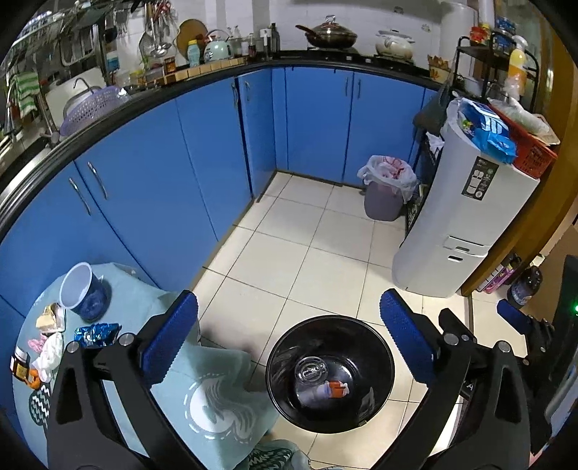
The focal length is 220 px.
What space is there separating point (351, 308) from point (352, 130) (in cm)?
92.7

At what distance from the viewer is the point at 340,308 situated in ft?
2.856

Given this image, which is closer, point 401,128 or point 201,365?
point 201,365

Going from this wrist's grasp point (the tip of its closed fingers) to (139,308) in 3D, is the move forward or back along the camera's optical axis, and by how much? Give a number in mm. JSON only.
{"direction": "forward", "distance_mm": 118}

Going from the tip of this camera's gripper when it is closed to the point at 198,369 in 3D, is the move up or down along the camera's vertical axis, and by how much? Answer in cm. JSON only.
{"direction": "down", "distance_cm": 12.4}

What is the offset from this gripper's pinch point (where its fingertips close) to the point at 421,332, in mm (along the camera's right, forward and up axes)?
(52, -62, -4)

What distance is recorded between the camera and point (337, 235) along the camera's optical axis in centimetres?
114.8

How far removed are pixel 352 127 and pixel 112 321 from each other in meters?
1.286

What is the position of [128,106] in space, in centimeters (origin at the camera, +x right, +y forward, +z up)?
(-43.0, 41.4, 33.9)

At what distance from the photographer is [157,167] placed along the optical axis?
0.586 metres

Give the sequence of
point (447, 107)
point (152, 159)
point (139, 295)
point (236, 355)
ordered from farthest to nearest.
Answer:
point (447, 107)
point (152, 159)
point (236, 355)
point (139, 295)

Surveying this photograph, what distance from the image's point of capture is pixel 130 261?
1.853 ft

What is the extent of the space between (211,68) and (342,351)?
103.8 cm

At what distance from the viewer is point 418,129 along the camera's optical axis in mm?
953

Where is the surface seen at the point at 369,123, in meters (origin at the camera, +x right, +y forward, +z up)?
(0.443, 1.052, 0.590)

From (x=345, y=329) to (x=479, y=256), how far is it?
66.0 cm

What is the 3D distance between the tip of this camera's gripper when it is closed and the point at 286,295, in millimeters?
823

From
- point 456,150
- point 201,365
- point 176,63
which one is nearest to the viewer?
point 201,365

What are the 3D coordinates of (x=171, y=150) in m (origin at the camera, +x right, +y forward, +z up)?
(-0.379, 0.620, 0.268)

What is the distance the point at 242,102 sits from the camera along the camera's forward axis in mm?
869

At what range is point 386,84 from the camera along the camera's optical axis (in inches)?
33.73

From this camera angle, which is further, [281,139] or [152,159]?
[281,139]

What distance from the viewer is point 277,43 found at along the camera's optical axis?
1211 mm

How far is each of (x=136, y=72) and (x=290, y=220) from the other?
1.163 metres

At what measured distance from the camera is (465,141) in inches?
16.23

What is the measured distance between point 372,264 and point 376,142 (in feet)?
2.215

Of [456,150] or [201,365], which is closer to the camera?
[201,365]
